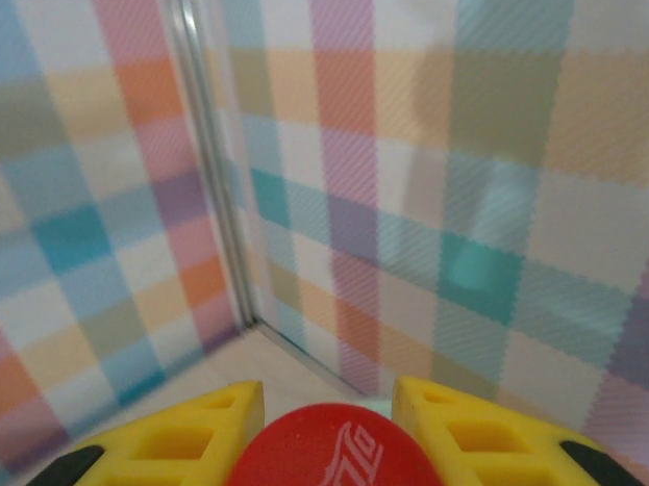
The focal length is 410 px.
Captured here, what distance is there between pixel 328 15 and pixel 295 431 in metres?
0.45

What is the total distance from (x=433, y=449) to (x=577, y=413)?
0.44m

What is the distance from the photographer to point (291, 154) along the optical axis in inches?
22.40

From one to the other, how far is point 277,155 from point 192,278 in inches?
12.39

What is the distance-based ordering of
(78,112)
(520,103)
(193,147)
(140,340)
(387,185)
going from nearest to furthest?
1. (520,103)
2. (387,185)
3. (78,112)
4. (193,147)
5. (140,340)

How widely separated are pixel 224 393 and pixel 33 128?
0.59 m

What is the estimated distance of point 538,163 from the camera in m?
0.34

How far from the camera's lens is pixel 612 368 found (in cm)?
36.2

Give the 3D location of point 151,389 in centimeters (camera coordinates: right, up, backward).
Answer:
(-33.3, -28.3, -77.8)

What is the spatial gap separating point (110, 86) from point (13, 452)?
58.1 cm

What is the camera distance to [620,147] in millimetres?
292

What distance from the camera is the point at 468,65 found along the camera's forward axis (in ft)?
1.14

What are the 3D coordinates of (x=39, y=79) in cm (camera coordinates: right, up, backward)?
(-35.8, 20.5, -50.7)

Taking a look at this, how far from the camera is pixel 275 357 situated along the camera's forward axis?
2.496ft

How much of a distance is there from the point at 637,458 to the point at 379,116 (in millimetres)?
411

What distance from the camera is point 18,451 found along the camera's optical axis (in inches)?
24.97

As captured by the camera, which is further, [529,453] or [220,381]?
[220,381]

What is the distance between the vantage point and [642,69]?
26.8 cm

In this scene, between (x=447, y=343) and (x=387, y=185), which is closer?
(x=387, y=185)

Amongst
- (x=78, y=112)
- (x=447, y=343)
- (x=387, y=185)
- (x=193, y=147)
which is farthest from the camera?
(x=193, y=147)

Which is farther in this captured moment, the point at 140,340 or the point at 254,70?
the point at 140,340

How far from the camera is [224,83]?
61.6 cm

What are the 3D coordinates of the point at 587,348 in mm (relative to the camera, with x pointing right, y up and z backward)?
(239, -96, -371)
